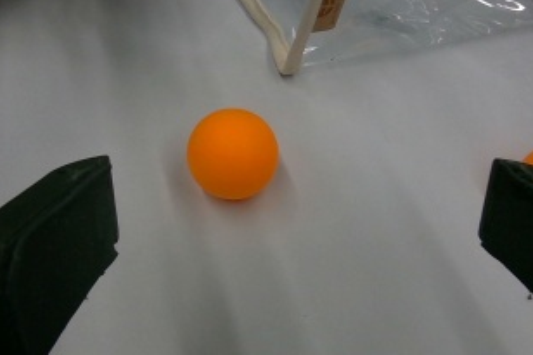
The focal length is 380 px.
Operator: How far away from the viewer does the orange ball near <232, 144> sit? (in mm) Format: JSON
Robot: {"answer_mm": 151}
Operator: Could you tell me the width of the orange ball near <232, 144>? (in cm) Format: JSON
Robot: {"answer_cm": 3.8}
